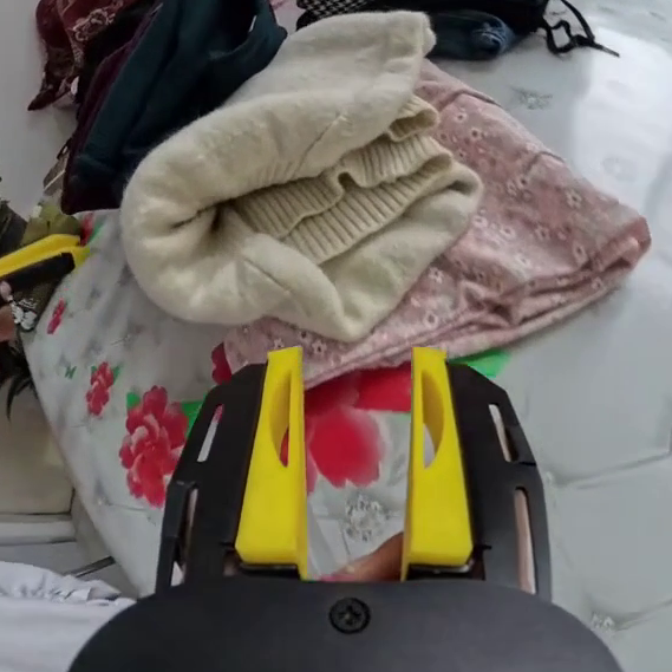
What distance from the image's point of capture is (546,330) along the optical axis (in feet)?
0.790

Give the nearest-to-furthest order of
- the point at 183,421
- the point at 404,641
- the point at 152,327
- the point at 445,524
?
the point at 404,641 < the point at 445,524 < the point at 183,421 < the point at 152,327

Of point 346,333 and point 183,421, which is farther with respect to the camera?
point 183,421

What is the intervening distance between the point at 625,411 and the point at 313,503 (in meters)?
0.274

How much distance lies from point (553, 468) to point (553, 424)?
1.32 inches

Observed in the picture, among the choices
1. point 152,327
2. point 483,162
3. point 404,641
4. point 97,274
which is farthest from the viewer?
point 97,274

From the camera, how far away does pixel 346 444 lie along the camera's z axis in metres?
0.278

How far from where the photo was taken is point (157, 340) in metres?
0.439

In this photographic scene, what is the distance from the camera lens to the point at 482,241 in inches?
10.52

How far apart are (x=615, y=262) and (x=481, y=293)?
0.414ft

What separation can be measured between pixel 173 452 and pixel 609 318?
48.0 cm

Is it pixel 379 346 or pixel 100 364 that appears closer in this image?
pixel 379 346

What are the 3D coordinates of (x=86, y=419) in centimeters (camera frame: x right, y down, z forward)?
(-43.8, 14.0, 47.2)

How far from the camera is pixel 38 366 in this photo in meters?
0.648

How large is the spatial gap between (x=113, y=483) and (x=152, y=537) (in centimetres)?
12.0

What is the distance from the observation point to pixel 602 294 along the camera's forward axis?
0.746 ft

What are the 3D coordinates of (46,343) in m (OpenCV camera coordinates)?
(-0.744, 0.006, 0.659)

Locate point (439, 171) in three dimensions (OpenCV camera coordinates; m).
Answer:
(0.089, -0.142, 0.259)

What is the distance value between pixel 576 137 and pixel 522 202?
0.482 feet

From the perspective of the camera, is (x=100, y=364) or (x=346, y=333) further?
(x=100, y=364)

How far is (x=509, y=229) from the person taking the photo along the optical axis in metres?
0.264

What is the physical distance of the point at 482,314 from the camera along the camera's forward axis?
255 mm

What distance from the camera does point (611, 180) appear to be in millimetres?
248
